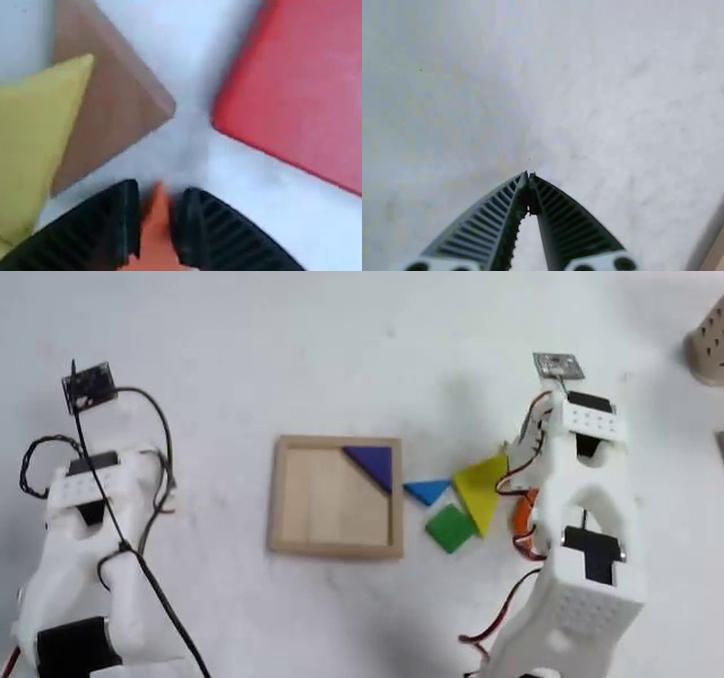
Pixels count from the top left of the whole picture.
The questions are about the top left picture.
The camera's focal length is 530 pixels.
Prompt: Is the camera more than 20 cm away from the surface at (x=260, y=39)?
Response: No.

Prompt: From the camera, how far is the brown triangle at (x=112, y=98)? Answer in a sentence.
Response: Along the camera's viewing axis, the brown triangle at (x=112, y=98) is 9.7 cm out.

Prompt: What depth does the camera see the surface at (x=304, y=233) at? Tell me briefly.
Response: The surface at (x=304, y=233) is at a depth of 11.4 cm.

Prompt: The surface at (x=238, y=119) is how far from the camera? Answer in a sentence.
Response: The image puts the surface at (x=238, y=119) at a depth of 9.8 cm.

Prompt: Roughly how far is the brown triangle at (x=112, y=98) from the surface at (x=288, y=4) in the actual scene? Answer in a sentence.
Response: Going straight from the brown triangle at (x=112, y=98) to the surface at (x=288, y=4) covers 3.5 cm.

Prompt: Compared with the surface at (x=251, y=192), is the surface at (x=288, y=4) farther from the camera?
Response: No.

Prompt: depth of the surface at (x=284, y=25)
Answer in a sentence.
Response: From the viewpoint of this photo, the surface at (x=284, y=25) is 9.1 cm away.

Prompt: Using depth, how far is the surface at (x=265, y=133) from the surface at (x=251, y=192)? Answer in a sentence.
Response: The distance separating the surface at (x=265, y=133) and the surface at (x=251, y=192) is roughly 1.6 cm.

